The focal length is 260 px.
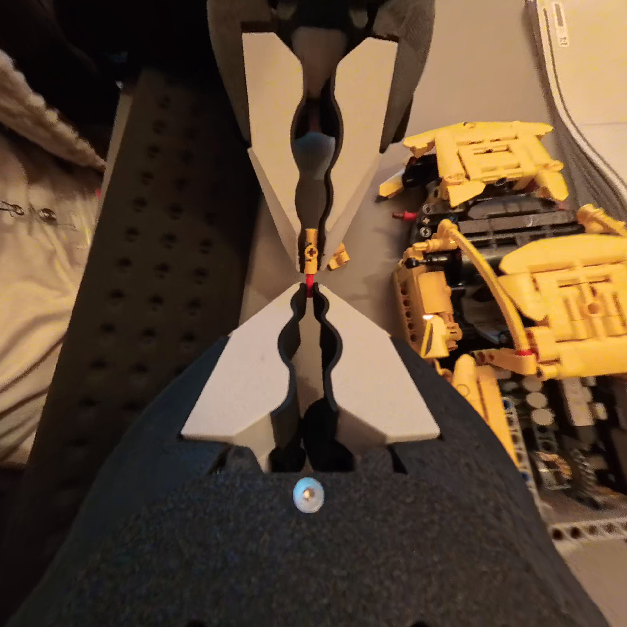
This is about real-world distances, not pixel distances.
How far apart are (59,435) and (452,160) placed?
279mm

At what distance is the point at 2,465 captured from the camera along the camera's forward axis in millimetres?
176

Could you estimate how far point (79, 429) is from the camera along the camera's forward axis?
0.484 ft

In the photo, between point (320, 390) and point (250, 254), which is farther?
point (250, 254)

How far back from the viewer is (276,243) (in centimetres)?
19.8

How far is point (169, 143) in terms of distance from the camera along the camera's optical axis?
187 millimetres

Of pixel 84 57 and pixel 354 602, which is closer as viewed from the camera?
pixel 354 602

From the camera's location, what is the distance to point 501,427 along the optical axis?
12.3cm

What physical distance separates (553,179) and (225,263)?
205 mm

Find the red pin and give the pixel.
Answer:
[309,281]

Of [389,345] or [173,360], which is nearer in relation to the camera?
[389,345]

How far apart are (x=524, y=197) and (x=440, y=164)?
0.052 meters

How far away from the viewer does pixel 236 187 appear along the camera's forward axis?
189 mm

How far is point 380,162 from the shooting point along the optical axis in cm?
20.9

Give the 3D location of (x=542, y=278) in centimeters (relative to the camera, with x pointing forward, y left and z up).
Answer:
(11.7, -10.2, 1.6)

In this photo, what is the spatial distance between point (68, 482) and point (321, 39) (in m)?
0.257

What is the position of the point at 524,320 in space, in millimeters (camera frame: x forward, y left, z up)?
(123, -99, -3)

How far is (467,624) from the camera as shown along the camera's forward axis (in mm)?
36
